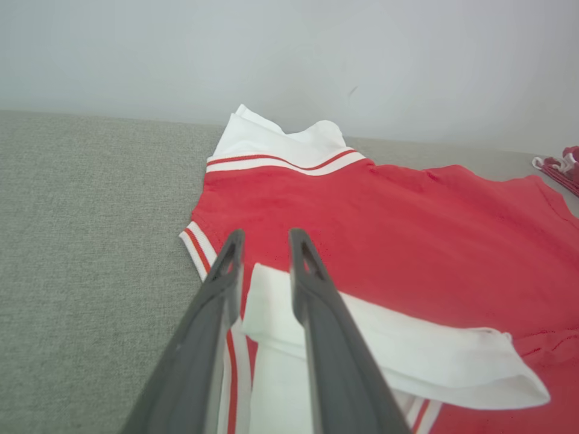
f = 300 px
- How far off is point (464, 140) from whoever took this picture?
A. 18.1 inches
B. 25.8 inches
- B.
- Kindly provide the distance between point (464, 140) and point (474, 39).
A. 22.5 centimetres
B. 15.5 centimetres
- A.
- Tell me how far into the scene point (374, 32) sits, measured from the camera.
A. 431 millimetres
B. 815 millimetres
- A.
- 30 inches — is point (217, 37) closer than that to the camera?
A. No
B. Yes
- B.
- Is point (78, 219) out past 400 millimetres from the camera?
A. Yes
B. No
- B.
